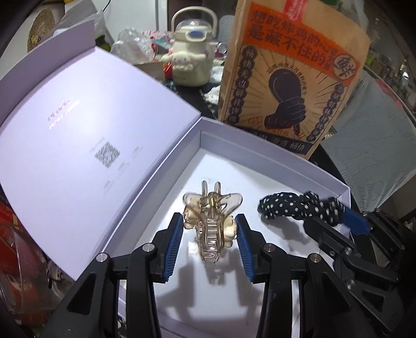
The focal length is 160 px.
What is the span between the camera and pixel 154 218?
172 millimetres

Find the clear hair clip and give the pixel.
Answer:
(212, 224)

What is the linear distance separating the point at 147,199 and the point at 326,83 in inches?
8.95

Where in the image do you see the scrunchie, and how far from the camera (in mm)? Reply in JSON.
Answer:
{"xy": [291, 205], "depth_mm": 136}

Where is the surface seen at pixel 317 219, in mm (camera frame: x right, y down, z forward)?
(89, 35, 103)

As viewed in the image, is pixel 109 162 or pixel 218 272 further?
pixel 218 272

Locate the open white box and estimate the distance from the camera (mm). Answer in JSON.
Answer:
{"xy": [273, 154], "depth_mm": 179}

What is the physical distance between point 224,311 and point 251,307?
29 millimetres

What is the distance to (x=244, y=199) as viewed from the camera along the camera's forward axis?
0.631ft

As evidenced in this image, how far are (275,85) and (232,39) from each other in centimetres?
6.6

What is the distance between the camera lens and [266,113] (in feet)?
0.549

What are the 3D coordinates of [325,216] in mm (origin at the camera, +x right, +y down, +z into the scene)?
(104, 36, 110)

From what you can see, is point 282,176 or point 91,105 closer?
point 91,105

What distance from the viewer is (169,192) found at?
0.621 feet

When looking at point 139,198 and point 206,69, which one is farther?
point 206,69

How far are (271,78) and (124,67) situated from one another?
0.181 meters

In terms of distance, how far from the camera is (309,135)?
17.9cm

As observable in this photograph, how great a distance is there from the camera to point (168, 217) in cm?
17.5

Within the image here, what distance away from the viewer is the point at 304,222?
0.373 ft

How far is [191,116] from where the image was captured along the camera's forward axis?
177 mm

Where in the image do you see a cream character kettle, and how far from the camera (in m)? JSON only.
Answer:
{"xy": [192, 57], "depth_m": 0.245}
